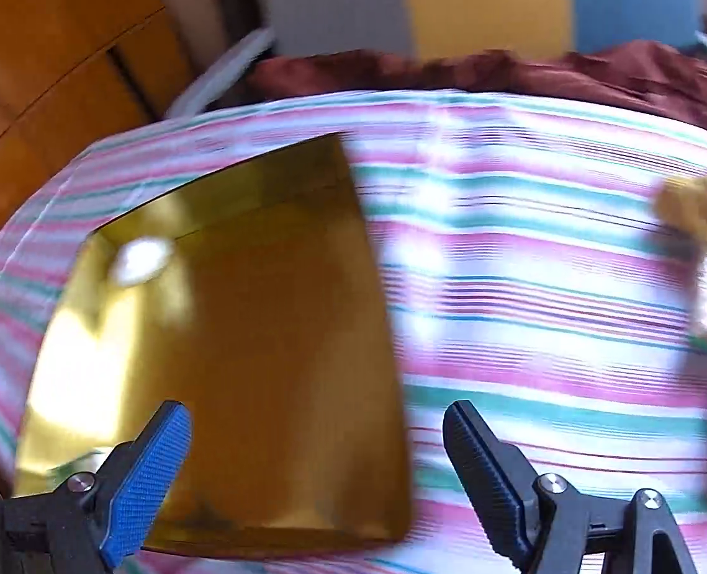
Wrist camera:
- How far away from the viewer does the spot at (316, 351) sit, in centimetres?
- 23.8 centimetres
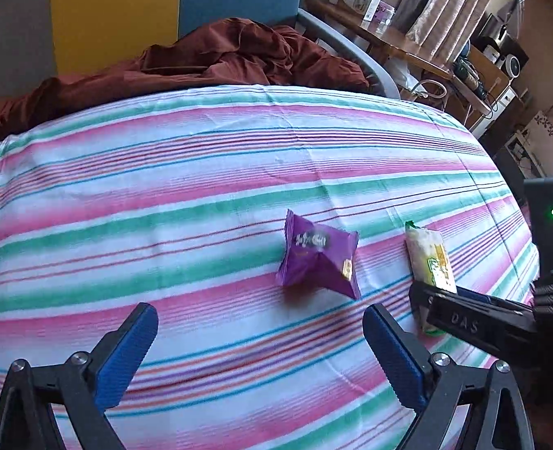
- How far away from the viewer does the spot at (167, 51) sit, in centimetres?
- 31.4 centimetres
